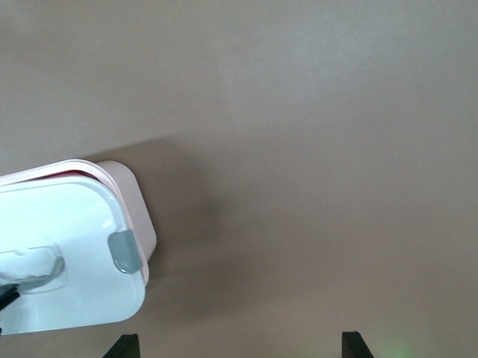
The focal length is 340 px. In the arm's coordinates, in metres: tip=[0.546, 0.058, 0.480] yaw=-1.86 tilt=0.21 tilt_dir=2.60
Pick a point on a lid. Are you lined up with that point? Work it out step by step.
Lid: pixel (68, 217)
Spot straight below the gripper: (269, 164)
Gap right in the picture ~ -0.278 m
Gap up in the picture ~ -0.044 m
Picture right, in the arm's axes = (cos(yaw), sin(yaw)) = (cos(-1.86), sin(-1.86)) = (-0.285, -0.958)
Picture up, in the arm's axes = (-sin(yaw), cos(yaw)) = (0.958, -0.285)
Move = gap right * picture right + gap up * picture up = -0.278 * (-0.285, -0.958) + (-0.044) * (0.958, -0.285) = (0.037, 0.279) m
Goal = tip + move = (0.546, 0.058) + (0.037, 0.279) = (0.583, 0.337) m
Distance to move = sqrt(0.037**2 + 0.279**2) = 0.281 m
Lined up (within 0.02 m)? 0.281 >= 0.02, so no
